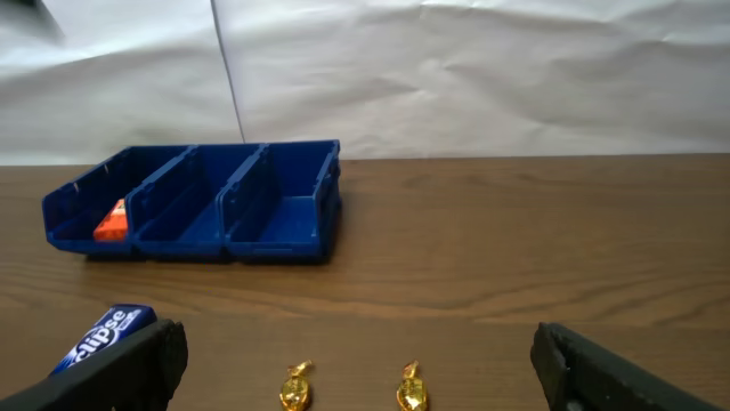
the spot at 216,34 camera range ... 53 centimetres
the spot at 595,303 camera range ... 32 centimetres
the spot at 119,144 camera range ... 65 centimetres
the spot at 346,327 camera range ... 32 centimetres
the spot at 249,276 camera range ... 38 centimetres
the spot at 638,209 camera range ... 45 centimetres
